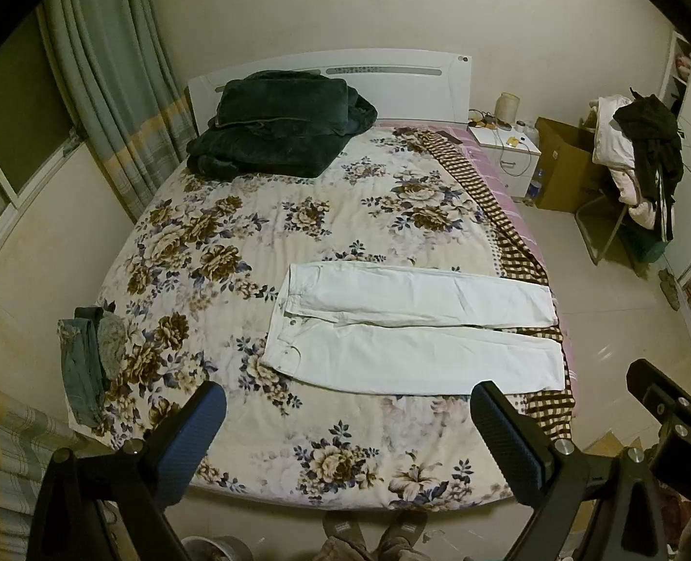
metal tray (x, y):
not found
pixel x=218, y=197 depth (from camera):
117.4 centimeters
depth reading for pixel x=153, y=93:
116.8 centimeters
